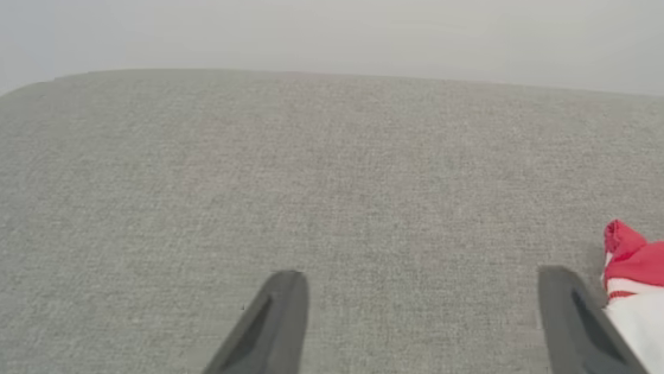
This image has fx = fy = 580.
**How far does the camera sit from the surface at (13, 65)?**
0.686 meters.

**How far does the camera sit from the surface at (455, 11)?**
0.584 meters.

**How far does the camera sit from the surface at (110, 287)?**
0.266 meters.

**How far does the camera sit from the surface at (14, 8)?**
0.647 meters.

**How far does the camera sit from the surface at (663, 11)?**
0.552 meters.

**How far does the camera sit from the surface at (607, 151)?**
0.323 meters.

